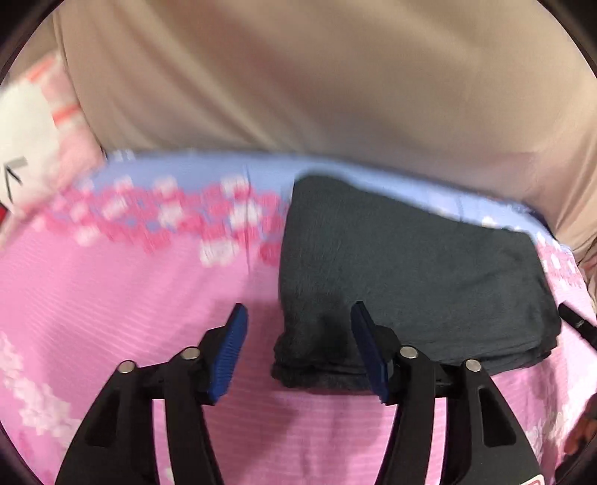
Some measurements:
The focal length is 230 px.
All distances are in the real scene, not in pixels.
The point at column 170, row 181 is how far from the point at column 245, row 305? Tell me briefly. It comes to 8.8 in.
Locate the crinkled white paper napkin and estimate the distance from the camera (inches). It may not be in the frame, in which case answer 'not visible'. not visible
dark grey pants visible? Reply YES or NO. YES
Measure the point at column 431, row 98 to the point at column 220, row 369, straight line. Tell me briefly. About 11.6 in, straight-line.
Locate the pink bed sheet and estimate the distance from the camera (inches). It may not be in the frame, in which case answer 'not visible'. column 130, row 297, 5.7 in
